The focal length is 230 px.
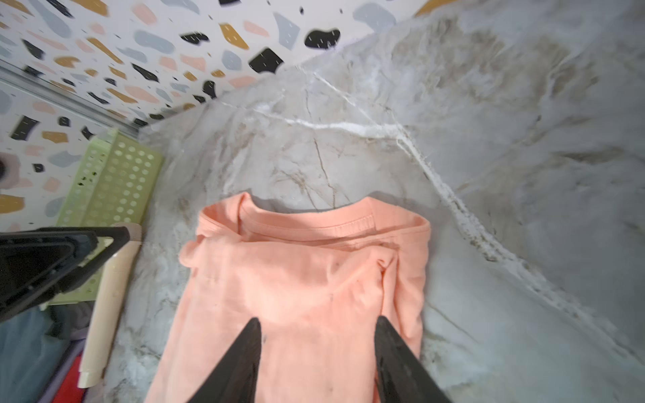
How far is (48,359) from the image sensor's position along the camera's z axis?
13.58 inches

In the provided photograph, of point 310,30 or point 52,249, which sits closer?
point 52,249

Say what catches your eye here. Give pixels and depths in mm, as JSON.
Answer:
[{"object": "shirt", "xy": [306, 279], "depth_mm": 175}]

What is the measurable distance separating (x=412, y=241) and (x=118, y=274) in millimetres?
458

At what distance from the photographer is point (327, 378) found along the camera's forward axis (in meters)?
0.159

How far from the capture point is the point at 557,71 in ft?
0.466

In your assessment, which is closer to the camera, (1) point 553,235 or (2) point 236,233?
(1) point 553,235

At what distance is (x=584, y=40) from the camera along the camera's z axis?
13.9cm

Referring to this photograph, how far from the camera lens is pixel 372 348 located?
5.83 inches

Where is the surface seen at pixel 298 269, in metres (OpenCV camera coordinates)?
(-0.015, 0.052, 0.180)

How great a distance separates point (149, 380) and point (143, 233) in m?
0.228

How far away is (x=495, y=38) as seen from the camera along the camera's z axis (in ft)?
0.550

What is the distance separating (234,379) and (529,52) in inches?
9.29

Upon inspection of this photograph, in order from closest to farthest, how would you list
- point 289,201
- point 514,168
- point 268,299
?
point 514,168 < point 268,299 < point 289,201

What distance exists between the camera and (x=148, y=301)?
0.340m

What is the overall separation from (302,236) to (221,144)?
0.730 feet

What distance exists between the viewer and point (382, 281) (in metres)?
0.154

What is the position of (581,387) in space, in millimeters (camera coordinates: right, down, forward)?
(122, 81, 105)
